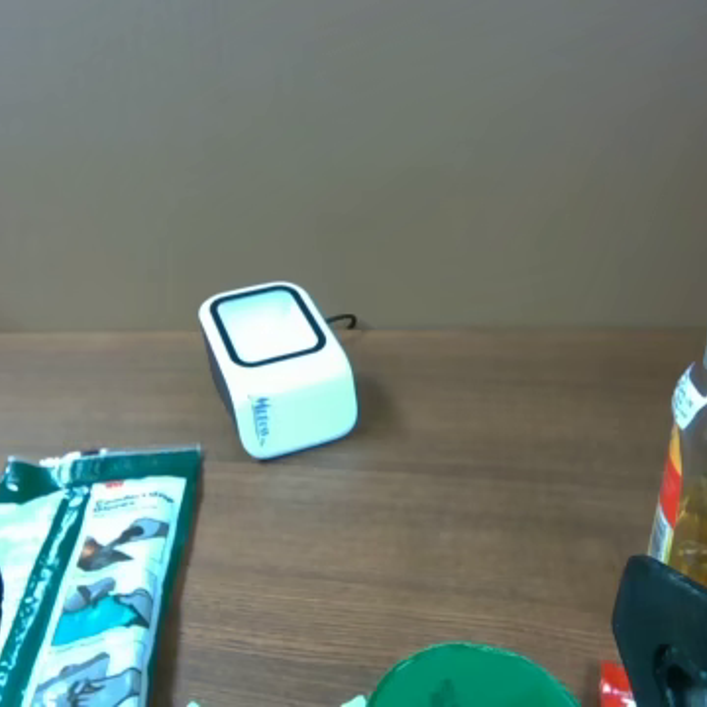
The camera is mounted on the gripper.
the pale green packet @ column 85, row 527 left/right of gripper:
Left
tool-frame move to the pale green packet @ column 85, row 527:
Left: 134 mm, then down: 181 mm, then forward: 228 mm
